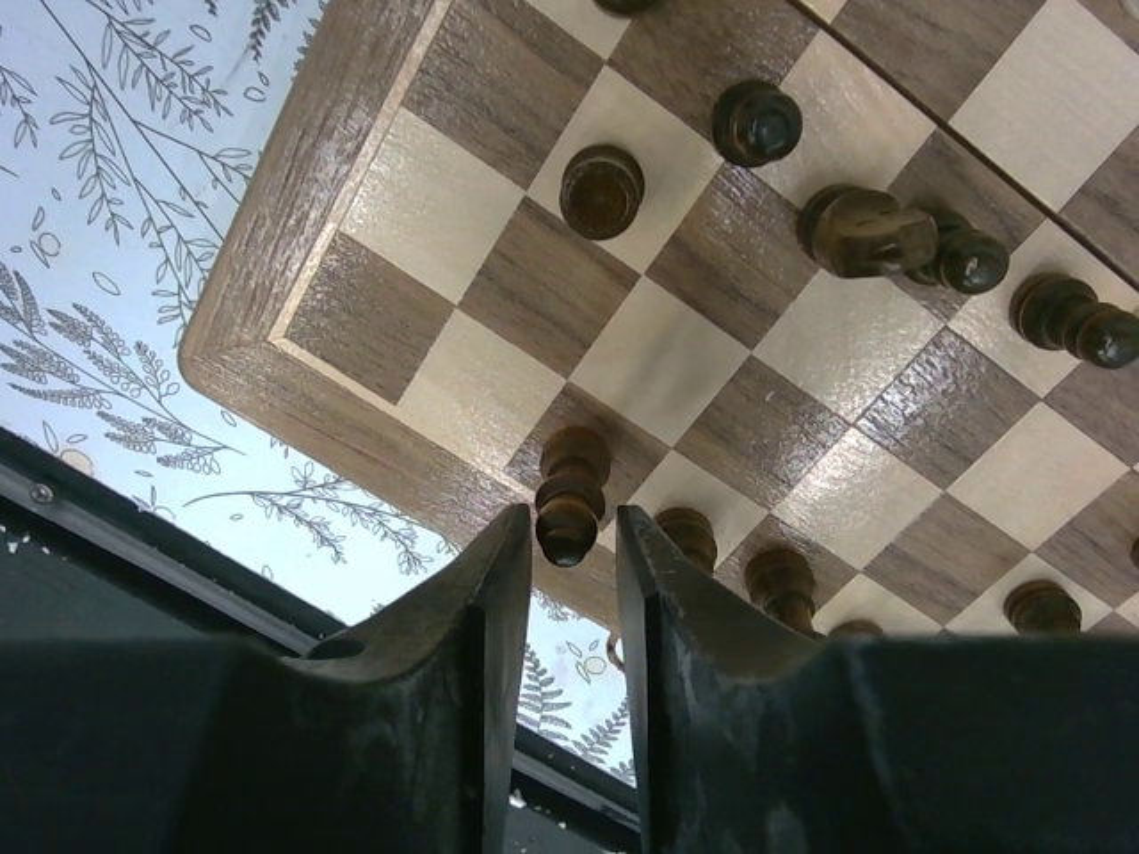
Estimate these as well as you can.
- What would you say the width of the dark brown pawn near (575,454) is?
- 1.4 centimetres, roughly.
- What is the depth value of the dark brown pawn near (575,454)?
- The depth is 16.4 centimetres.
